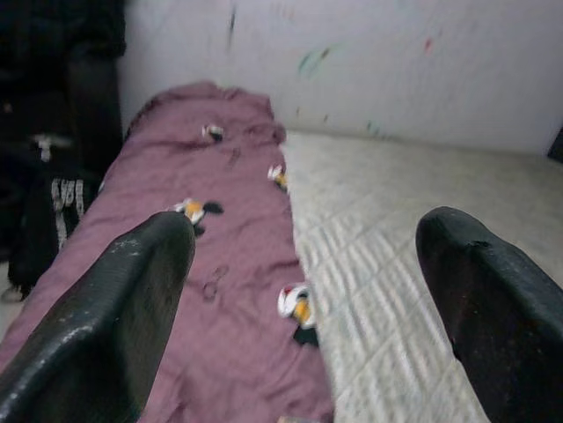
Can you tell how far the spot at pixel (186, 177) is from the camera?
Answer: The depth is 89.5 cm.
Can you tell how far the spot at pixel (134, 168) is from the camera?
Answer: The depth is 89.8 cm.
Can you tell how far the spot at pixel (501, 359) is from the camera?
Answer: The depth is 6.6 cm.
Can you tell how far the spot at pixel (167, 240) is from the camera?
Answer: The depth is 8.4 cm.
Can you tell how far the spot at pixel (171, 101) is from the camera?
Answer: The depth is 120.3 cm.
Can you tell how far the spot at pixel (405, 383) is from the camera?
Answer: The depth is 50.9 cm.
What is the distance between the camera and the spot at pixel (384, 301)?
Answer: The depth is 64.6 cm.
